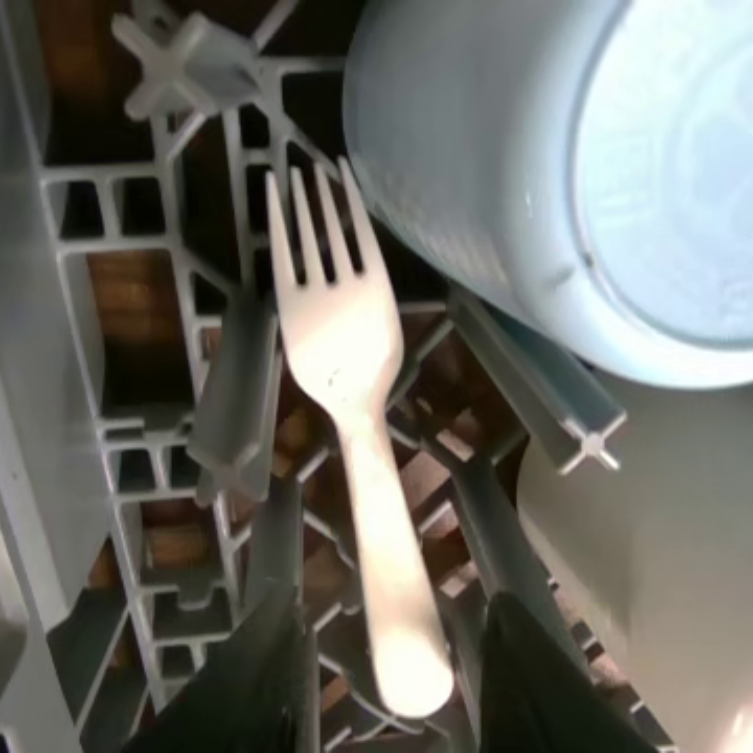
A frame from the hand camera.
gripper axis vs the fork: inside 37 mm? (yes/no)
=> yes
How far in front of the tool tip does the fork sit along the gripper's pointing direction, ignoring sideways offset? Roughly is fine. Tell me briefly.
=> Approximately 64 mm.
